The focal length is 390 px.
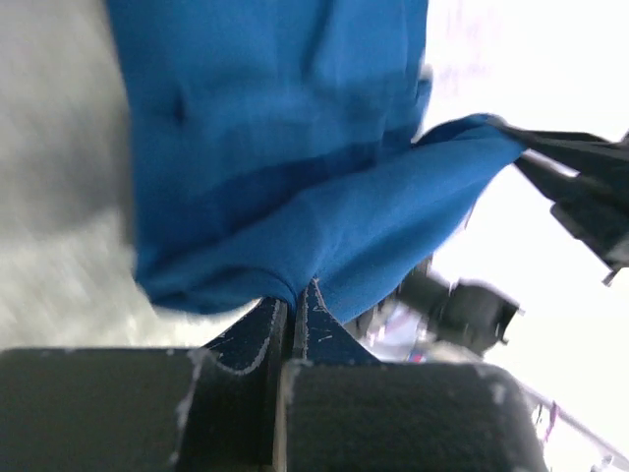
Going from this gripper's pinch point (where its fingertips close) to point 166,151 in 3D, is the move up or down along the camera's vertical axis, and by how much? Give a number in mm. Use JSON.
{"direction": "up", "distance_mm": 56}

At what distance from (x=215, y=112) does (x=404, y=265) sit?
0.121 m

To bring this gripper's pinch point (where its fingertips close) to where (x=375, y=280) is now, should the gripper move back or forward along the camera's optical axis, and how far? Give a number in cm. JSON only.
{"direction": "forward", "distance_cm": 4.3}

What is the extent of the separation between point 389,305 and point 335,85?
36.6 cm

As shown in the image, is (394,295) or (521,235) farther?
(521,235)

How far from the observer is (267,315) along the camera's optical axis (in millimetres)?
100

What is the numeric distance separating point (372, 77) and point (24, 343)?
0.248 m

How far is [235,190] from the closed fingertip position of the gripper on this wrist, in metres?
0.077

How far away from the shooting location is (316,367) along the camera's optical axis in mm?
33

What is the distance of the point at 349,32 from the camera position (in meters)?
0.229

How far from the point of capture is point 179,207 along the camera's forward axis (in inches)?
7.22

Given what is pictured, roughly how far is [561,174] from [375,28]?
151 mm

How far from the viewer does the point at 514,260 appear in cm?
72.0

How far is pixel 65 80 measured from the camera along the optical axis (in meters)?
0.131

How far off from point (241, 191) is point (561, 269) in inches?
26.37

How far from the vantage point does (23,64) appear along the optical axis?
0.120 m

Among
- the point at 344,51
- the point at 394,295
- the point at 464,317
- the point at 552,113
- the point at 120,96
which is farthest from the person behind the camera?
the point at 552,113

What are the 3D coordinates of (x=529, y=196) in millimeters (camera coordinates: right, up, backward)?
(378, 74, -668)

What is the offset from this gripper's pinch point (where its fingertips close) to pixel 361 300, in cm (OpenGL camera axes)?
(3.0, -1.3, -4.0)

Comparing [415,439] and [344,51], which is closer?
[415,439]

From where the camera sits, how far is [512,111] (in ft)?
2.018

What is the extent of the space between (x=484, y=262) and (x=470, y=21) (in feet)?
1.699

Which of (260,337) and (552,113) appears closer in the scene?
(260,337)

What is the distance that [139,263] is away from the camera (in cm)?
17.8

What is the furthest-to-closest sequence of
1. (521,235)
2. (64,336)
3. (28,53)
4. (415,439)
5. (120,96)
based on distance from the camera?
(521,235)
(64,336)
(120,96)
(28,53)
(415,439)

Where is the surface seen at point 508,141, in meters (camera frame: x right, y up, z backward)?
(0.124, 0.062, -0.242)

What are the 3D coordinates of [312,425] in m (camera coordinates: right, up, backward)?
(0.000, -0.015, -0.030)
